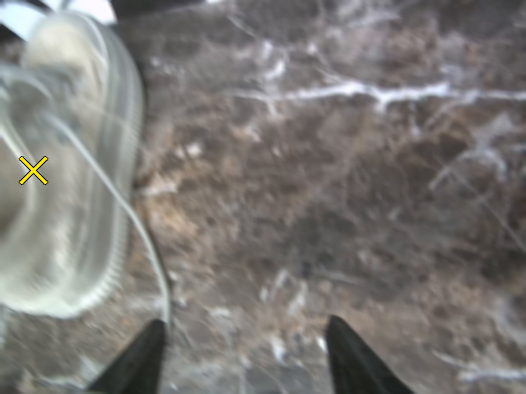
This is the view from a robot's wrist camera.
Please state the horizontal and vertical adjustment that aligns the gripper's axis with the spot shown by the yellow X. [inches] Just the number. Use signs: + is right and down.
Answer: -4.9, -1.8
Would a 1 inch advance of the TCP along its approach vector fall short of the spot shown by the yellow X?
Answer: Yes
